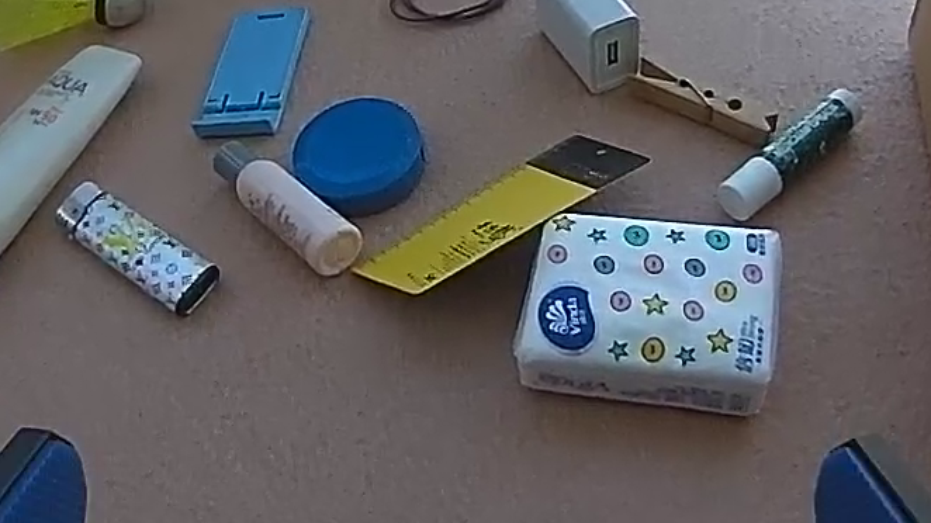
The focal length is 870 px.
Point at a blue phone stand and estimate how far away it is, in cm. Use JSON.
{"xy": [253, 89], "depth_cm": 36.5}
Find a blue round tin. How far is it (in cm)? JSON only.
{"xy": [359, 156], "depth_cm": 32.0}
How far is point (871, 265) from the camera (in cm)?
27.4
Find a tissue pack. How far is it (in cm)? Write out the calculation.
Pixel: (650, 314)
Edge pixels: (526, 294), (776, 326)
Size in the image = sqrt((776 - 526)**2 + (326 - 294)**2) = 252 px
Physical size ~ 7.5 cm
Depth = focal length * physical size / size in the image = 870 * 7.5 / 252 = 25.9 cm
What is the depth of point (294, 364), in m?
0.284
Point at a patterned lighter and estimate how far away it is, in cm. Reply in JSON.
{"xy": [137, 265], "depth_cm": 30.6}
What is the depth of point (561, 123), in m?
0.335
